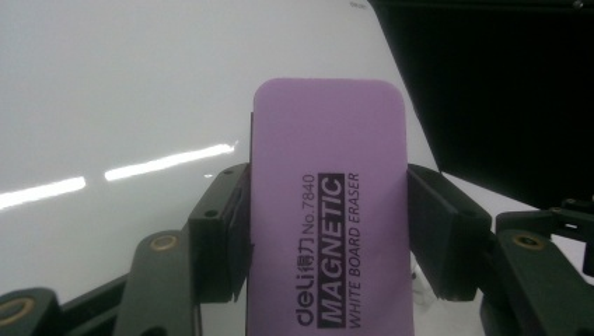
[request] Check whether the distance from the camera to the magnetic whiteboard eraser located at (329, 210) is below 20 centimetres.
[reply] yes
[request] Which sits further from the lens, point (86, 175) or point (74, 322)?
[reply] point (86, 175)
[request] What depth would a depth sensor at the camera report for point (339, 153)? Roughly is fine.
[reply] 10 centimetres
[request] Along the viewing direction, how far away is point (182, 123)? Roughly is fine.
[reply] 18 centimetres
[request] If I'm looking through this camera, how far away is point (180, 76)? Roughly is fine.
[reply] 19 centimetres
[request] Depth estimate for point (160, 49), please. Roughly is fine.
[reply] 18 centimetres
